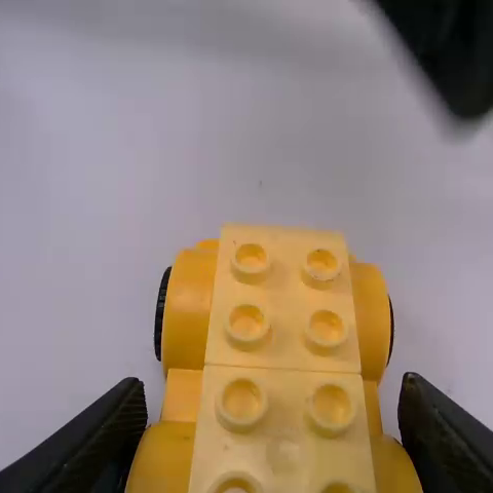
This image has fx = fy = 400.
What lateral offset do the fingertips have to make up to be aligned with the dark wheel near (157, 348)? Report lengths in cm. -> Left 3.0 cm
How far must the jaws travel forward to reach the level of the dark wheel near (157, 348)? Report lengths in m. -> 0.015 m
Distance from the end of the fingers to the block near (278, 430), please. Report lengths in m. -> 0.022 m
